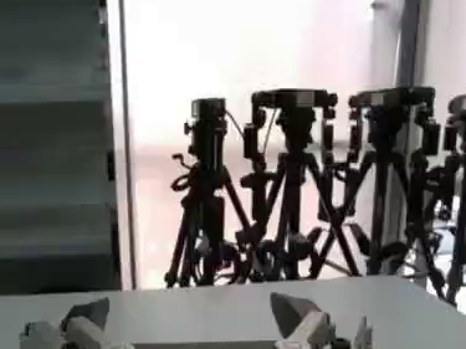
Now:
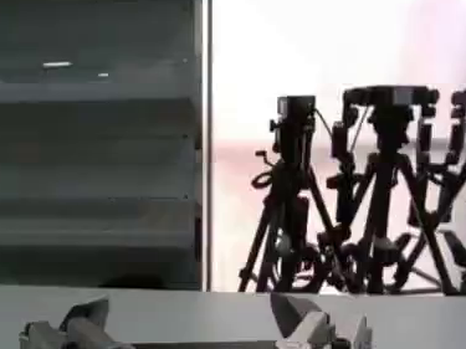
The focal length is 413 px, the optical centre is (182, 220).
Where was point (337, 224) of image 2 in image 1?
[253, 222]
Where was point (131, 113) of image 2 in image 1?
[44, 119]
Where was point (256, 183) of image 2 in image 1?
[176, 185]
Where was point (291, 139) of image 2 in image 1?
[204, 141]
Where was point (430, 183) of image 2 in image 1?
[335, 179]
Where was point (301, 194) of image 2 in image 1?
[216, 194]
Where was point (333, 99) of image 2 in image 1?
[243, 102]
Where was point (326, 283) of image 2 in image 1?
[249, 280]
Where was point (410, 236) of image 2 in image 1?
[321, 230]
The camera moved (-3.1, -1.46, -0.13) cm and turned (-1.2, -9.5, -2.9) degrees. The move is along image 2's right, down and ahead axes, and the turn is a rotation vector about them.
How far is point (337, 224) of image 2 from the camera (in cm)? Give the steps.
Match in image 1: (253, 222)
Lens distortion: small
With the camera's turn undone = (253, 222) rotated by (1.2, 9.5, 2.9) degrees = (326, 219)
Disparity in x = 326 - 337 = -11 px
Pixels from centre = 326 - 182 = 144 px
Depth = (focal length * move right - pixels from centre * move ahead) / disparity = (413 * (-3.1) - 144 * (-0.13)) / (-11) = (-1280.3 - (-18.72)) / (-11) = -1261.58 / (-11) = 114.7 cm
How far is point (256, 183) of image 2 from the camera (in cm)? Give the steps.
Match in image 1: (176, 185)
Lens distortion: small
With the camera's turn undone = (176, 185) rotated by (1.2, 9.5, 2.9) degrees = (247, 177)
Disparity in x = 247 - 256 = -9 px, too small to triangulate
Depth by eye ≈ 129.3 cm
